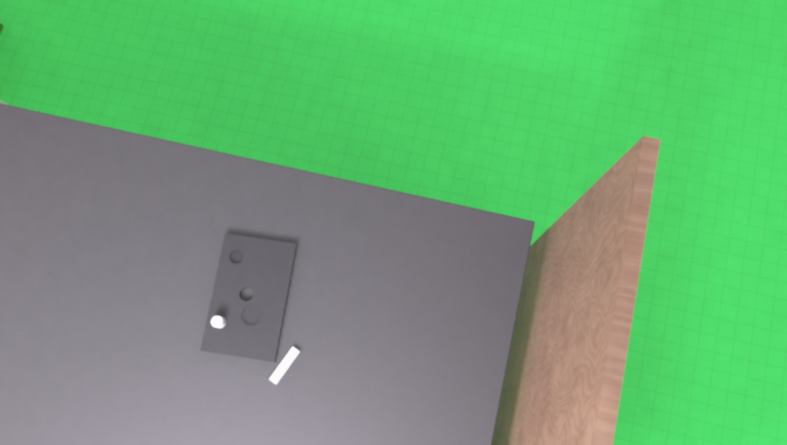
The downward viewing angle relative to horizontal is 78 deg.
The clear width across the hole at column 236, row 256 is 2.6 cm.
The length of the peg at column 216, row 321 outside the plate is 2.2 cm.
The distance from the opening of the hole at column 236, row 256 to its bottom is 0.6 cm.
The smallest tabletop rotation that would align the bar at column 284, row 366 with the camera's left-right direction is 55 deg.
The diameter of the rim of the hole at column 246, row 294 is 2.5 cm.
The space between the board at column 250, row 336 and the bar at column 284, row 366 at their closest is 0.9 cm.
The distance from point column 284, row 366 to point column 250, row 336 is 8.2 cm.
